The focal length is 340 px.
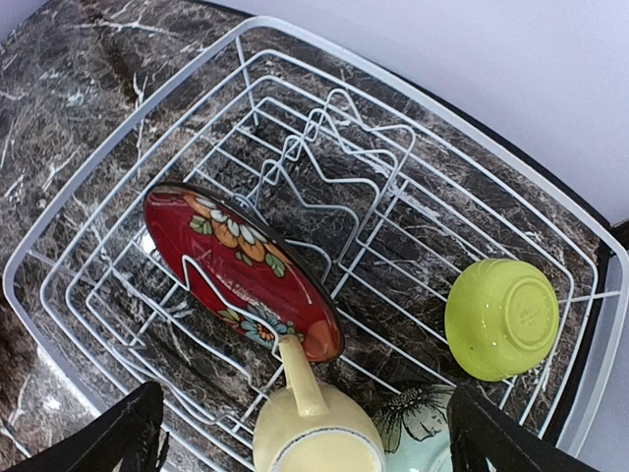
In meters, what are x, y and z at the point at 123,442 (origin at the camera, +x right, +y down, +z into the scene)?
(-0.048, 0.054, 0.068)

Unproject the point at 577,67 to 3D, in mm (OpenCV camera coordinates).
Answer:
(291, -181, 246)

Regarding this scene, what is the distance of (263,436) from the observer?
16.5 cm

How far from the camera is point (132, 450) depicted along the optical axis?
75 mm

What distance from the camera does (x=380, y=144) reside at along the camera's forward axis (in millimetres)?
349

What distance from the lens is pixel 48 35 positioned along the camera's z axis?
1.356 feet

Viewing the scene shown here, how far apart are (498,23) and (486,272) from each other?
0.26 m

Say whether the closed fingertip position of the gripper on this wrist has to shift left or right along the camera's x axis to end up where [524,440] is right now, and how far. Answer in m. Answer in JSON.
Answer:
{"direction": "right", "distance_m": 0.051}

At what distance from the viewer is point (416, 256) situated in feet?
1.02

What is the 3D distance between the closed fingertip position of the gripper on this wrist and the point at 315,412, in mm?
68

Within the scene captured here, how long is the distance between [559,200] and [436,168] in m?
0.15

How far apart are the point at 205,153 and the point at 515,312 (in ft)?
1.06

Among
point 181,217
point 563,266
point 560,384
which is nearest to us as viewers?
point 181,217

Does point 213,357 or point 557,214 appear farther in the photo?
point 557,214

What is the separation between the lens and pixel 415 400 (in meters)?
0.22

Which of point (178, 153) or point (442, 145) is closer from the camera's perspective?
point (178, 153)

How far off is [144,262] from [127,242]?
0.098 feet

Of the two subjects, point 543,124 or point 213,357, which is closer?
point 213,357

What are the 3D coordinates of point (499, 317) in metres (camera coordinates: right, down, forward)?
(0.149, 0.061, 0.225)

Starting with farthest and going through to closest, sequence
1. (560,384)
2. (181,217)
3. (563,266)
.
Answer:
1. (563,266)
2. (560,384)
3. (181,217)

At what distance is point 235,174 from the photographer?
0.33 metres

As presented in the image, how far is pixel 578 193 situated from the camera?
0.37m

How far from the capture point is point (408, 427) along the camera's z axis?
200 millimetres

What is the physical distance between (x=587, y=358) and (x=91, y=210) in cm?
58.4

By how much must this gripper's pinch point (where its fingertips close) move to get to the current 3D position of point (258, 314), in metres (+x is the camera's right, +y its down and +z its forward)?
(-0.031, -0.002, 0.121)

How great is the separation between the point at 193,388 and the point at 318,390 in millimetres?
148

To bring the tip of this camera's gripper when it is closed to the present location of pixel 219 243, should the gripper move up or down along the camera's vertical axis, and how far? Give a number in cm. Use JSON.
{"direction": "up", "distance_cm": 4.8}
